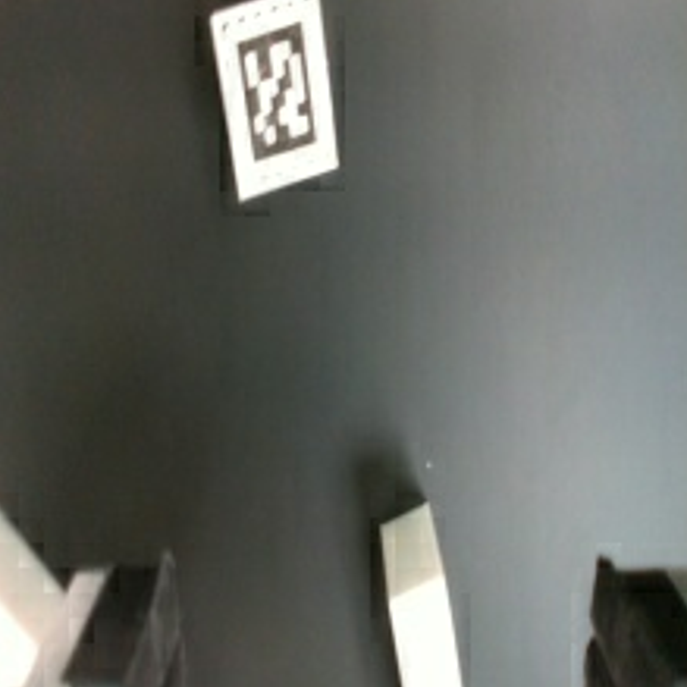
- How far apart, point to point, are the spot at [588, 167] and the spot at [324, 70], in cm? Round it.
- 10 cm or so.
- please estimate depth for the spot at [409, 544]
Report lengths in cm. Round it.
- Approximately 20 cm.
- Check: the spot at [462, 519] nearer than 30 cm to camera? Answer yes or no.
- Yes.
